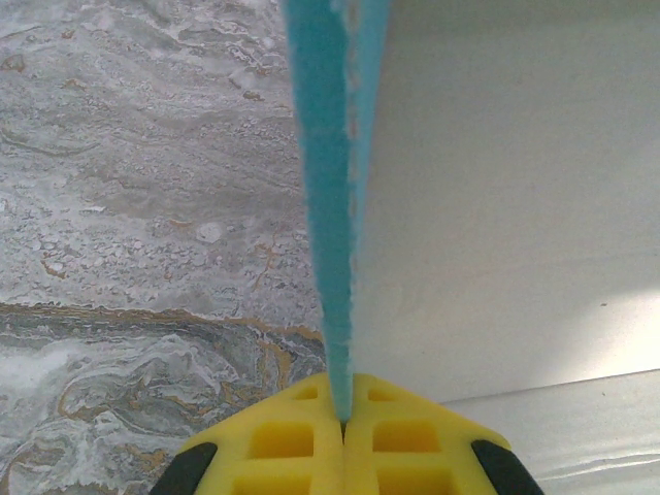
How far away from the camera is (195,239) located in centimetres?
16.7

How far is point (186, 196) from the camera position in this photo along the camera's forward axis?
0.582 feet

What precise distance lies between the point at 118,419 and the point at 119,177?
105 millimetres

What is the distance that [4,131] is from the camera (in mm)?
198

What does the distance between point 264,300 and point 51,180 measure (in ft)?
0.387

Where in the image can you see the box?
(328, 186)

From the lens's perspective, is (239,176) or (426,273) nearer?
(426,273)

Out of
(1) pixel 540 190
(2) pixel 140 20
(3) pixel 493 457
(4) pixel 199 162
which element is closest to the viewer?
(3) pixel 493 457

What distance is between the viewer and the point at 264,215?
173mm

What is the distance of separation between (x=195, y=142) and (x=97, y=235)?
0.061 meters

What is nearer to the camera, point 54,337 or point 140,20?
point 54,337

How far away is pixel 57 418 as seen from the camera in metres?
0.133

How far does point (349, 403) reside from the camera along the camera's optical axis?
0.069 m

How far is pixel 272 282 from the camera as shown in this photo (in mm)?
157

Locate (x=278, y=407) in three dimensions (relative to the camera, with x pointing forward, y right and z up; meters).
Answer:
(0.075, -0.010, -0.030)

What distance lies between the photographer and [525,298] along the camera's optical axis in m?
0.119

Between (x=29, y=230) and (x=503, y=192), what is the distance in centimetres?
18.5

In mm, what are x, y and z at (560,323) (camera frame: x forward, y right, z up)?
(127, 71, -24)
